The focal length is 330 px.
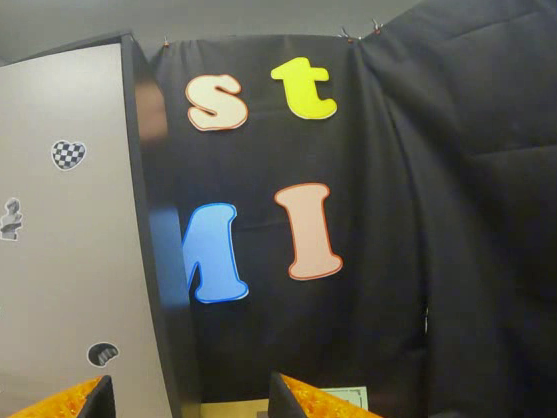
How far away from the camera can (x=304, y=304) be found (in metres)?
0.82

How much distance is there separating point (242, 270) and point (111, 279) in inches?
20.11

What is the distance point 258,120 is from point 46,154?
2.048 feet

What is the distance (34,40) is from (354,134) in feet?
5.82

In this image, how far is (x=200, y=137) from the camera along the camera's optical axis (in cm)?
82.4

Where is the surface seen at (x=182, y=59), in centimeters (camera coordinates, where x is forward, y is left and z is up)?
(84.1, 25.1, 52.4)

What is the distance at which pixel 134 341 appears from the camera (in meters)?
0.33

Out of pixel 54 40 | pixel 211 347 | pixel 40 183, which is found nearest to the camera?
pixel 40 183

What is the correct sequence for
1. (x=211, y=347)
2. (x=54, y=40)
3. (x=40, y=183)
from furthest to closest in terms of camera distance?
(x=54, y=40) → (x=211, y=347) → (x=40, y=183)

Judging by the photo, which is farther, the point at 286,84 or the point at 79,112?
the point at 286,84

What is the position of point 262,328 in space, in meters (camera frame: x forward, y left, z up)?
(0.812, 0.031, -0.365)

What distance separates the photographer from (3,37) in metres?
1.07

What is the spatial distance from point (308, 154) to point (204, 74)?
0.40 metres

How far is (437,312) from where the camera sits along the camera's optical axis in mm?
766

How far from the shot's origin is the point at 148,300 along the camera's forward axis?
0.33 metres

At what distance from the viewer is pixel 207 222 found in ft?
2.61

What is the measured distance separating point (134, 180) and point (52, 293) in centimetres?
18.8

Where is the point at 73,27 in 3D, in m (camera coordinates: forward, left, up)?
(1.181, 0.960, 1.171)

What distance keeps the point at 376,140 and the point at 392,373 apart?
0.75 m

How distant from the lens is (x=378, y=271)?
820 millimetres

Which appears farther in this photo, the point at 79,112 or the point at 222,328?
the point at 222,328

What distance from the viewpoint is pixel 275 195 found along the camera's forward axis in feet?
2.75

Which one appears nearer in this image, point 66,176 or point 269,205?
point 66,176
